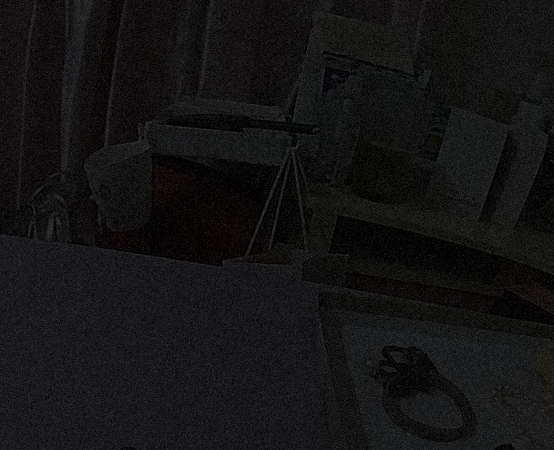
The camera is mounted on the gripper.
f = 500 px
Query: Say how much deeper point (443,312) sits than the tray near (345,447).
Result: Approximately 17.6 cm.
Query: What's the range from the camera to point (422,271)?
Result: Approximately 83.2 cm.
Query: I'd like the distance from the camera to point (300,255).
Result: Approximately 76.3 cm.
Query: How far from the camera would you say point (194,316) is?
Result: Approximately 40.0 cm.
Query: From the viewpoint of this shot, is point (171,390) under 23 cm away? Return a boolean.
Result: False
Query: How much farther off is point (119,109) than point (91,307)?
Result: Approximately 63.3 cm.
